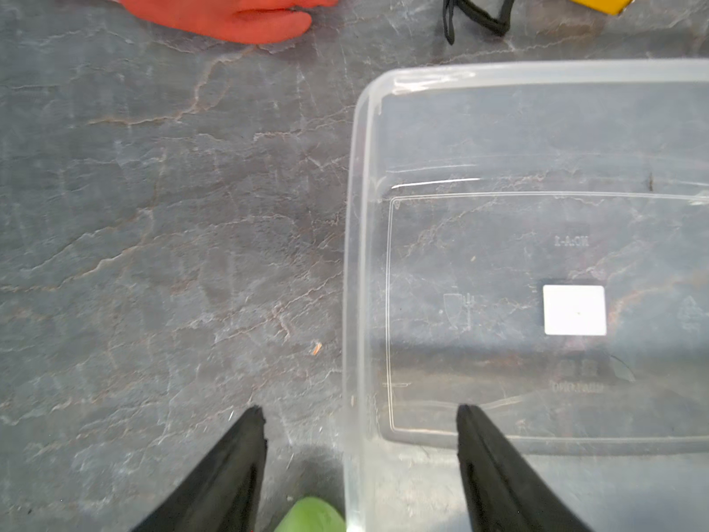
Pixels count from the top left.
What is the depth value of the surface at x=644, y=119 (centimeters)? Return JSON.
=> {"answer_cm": 20.9}
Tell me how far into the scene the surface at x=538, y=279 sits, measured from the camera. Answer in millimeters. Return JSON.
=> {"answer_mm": 203}
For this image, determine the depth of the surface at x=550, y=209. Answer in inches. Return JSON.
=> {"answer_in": 8.1}
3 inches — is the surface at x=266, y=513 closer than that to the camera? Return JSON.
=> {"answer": false}
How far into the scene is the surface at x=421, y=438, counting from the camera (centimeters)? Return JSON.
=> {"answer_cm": 19.8}
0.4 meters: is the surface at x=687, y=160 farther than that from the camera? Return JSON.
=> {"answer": false}
